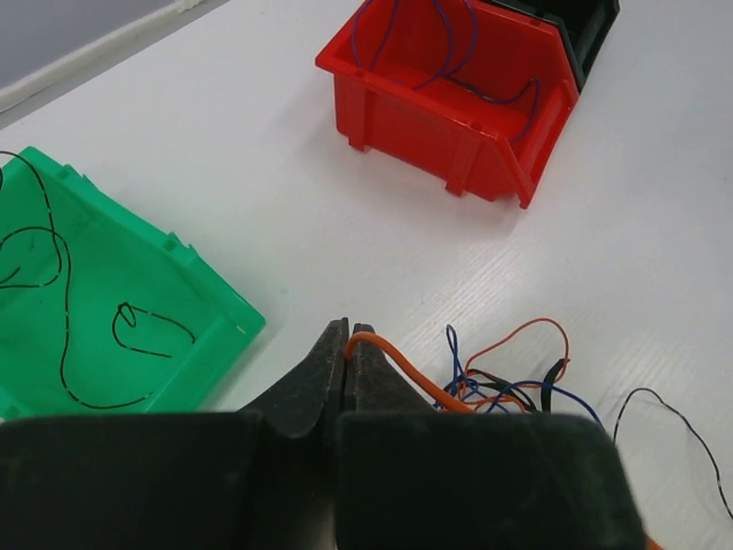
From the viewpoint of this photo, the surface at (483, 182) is 34.1 cm away.
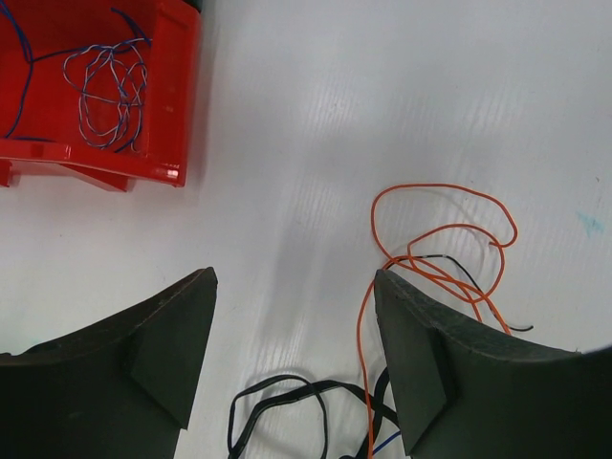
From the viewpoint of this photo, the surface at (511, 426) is 5.6 cm away.
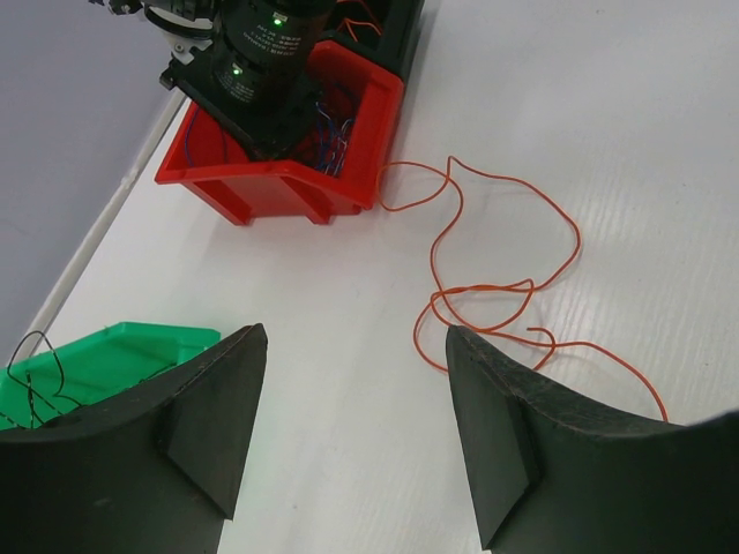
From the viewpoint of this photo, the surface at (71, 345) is 33.3 cm away.
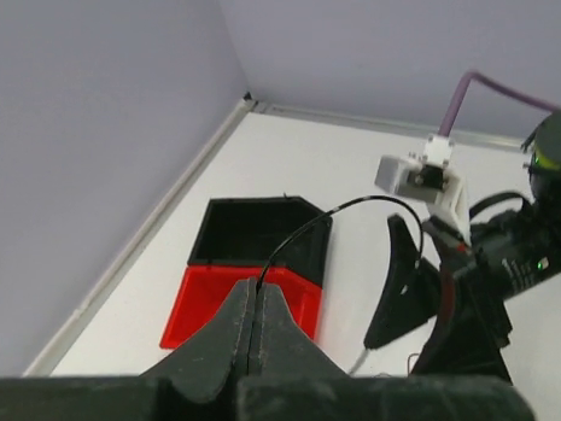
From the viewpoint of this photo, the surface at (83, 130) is 68.4 cm away.
